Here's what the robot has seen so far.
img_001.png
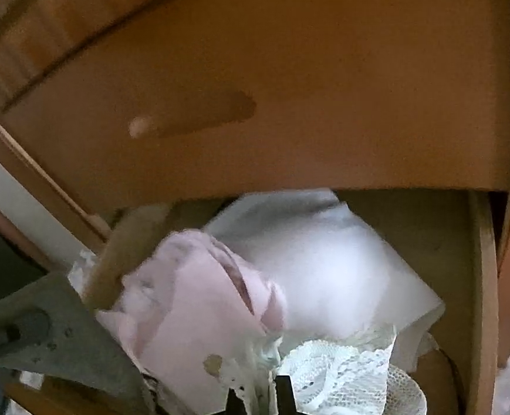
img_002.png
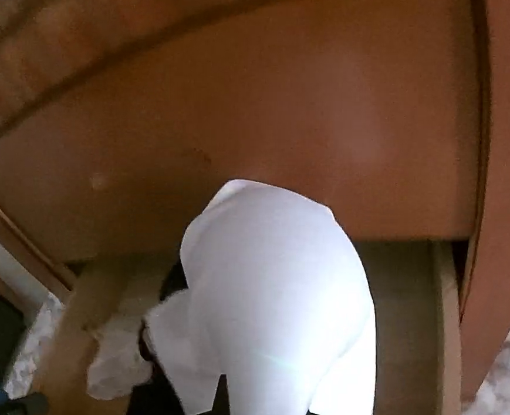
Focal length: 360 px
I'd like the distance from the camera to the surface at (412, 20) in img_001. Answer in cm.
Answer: around 13.3 centimeters
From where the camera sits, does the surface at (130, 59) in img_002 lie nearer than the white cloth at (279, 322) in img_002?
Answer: nope
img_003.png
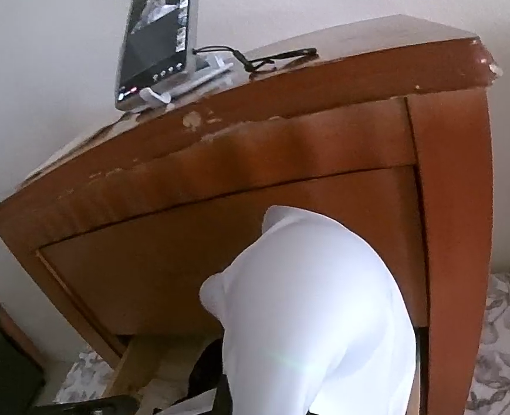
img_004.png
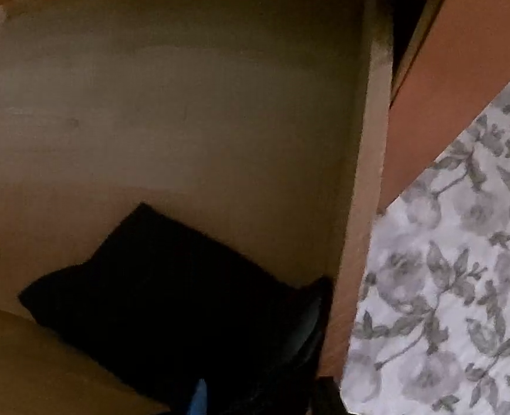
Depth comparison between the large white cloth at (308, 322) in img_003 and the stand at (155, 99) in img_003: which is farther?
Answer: the stand
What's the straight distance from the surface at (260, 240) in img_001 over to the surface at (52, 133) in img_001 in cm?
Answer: around 19.6 centimeters
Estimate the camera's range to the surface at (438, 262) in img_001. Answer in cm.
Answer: around 27.1 centimeters
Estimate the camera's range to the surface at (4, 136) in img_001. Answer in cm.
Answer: around 27.6 centimeters
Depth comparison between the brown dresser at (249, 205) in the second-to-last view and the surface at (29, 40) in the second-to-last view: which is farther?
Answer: the surface at (29, 40) in the second-to-last view
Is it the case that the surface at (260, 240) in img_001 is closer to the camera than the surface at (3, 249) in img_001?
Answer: yep
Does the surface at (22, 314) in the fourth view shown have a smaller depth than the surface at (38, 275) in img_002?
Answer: yep
